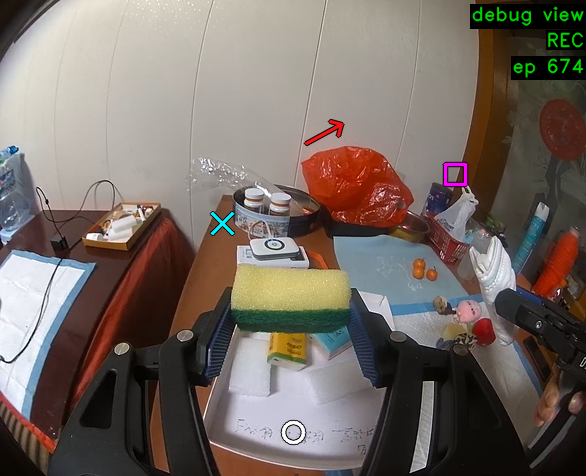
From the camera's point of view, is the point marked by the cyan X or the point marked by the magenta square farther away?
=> Looks like the point marked by the magenta square.
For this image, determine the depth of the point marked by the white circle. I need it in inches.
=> 8.1 inches or so.
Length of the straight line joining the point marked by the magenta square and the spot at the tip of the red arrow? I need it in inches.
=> I get 25.1 inches.
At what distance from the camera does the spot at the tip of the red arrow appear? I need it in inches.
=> The spot at the tip of the red arrow sits about 28.1 inches away.
